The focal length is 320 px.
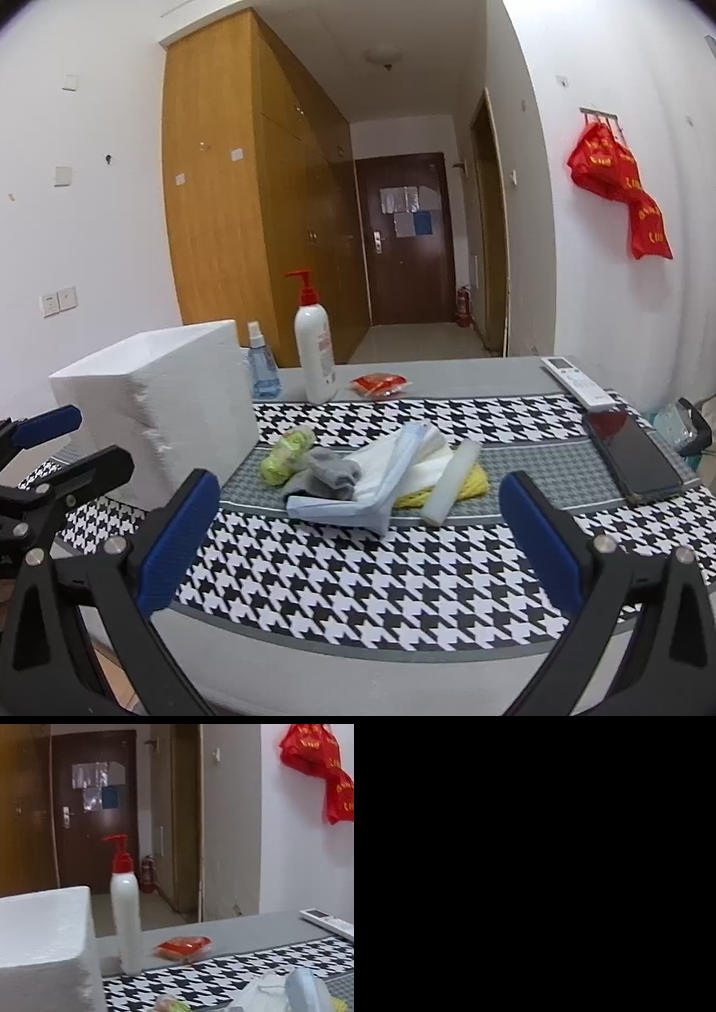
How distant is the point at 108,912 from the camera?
3.247 metres

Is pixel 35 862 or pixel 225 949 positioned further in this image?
pixel 35 862

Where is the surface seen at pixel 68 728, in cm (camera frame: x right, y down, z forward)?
(-134.5, -178.7, 356.9)

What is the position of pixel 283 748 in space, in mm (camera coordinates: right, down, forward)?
(477, -579, 1368)

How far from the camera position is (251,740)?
149.8 cm

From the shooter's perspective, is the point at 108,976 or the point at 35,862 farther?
the point at 35,862

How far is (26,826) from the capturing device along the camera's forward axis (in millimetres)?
2226

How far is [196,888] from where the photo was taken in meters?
2.997

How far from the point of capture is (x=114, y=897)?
1.419 ft

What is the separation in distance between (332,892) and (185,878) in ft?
5.143

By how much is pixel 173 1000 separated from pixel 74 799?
3.766 metres

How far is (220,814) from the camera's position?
1.956 metres

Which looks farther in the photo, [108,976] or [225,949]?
[225,949]

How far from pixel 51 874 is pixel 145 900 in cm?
111.3

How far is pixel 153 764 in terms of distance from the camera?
12.205 ft

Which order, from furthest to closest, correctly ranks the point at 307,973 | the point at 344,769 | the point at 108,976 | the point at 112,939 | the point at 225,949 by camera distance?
the point at 344,769, the point at 112,939, the point at 225,949, the point at 108,976, the point at 307,973

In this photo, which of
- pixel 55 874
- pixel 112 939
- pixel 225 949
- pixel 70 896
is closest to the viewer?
pixel 70 896

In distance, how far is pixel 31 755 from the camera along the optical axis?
7.927 ft

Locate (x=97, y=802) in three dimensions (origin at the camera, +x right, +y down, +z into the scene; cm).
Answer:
(-97.2, -82.4, 380.7)

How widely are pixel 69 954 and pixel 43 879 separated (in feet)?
9.496

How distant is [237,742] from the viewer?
165.4cm

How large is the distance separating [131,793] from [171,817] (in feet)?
3.526

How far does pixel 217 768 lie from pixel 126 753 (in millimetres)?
2215
